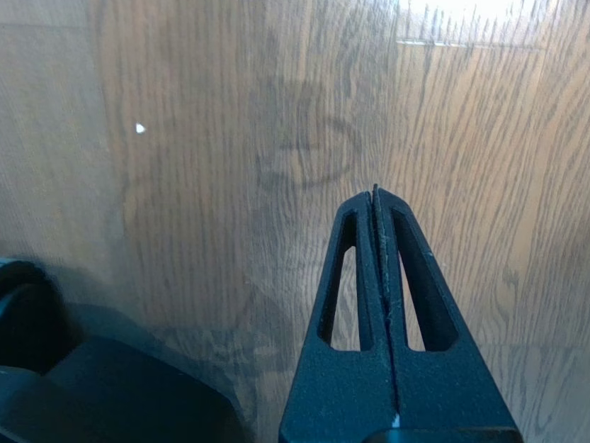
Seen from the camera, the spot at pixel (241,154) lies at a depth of 42.5 centimeters.
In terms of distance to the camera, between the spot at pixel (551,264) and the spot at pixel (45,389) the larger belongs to the spot at pixel (551,264).
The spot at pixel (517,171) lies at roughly 41.0 centimeters from the camera.
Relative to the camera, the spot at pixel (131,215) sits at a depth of 46.5 centimeters.
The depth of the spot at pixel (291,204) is 44.3 centimeters.
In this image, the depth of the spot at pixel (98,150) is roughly 43.8 centimeters.
